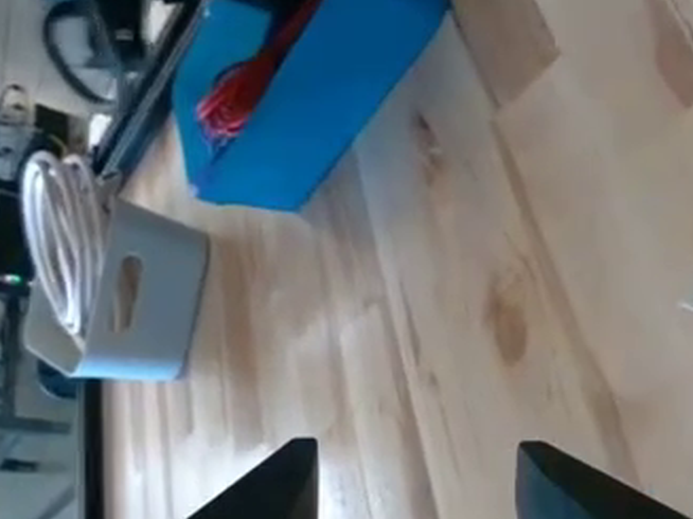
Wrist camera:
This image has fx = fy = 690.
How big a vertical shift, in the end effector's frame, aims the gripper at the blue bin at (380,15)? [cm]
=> 10.5 centimeters up relative to the gripper axis.
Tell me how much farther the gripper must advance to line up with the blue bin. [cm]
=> Approximately 30.3 centimeters.
